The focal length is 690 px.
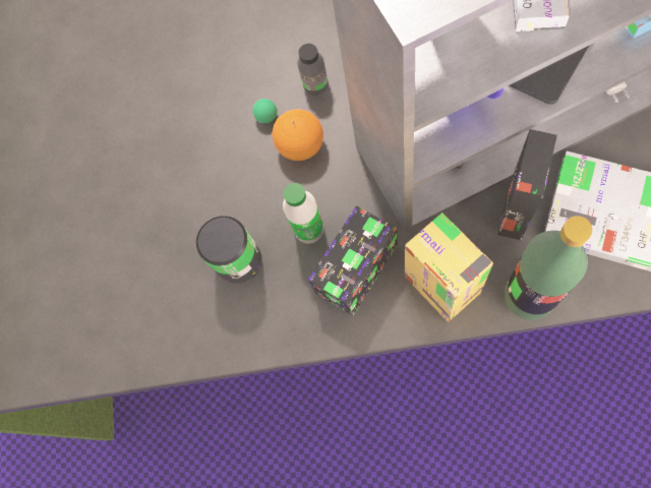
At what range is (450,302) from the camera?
2.970 ft

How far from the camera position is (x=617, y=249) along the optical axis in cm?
99.2

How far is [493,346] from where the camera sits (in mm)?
1591

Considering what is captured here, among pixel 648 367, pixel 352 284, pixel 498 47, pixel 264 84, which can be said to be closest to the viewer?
pixel 498 47

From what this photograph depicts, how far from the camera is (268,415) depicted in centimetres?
160.2

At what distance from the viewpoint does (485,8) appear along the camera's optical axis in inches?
23.53

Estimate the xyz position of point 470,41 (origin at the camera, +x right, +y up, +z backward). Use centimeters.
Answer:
(16.3, 22.8, -76.9)

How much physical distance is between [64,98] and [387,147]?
0.638 m

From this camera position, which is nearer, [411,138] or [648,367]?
[411,138]

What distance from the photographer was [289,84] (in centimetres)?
116.5

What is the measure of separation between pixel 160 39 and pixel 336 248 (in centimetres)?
53.5

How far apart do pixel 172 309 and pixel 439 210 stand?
1.440 ft

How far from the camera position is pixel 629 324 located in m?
1.570

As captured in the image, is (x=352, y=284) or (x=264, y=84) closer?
(x=352, y=284)

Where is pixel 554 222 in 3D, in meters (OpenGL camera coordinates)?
(0.343, 0.033, -1.015)

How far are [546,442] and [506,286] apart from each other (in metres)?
0.672

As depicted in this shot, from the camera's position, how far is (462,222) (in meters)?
1.057

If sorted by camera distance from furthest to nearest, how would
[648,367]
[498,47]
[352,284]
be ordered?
1. [648,367]
2. [352,284]
3. [498,47]

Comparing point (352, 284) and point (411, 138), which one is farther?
point (352, 284)

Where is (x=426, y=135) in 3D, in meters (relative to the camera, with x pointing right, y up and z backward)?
(0.136, 0.145, -0.917)

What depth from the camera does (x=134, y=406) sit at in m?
1.645

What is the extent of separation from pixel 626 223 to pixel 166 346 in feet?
2.335

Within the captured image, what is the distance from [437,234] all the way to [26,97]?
0.780 m
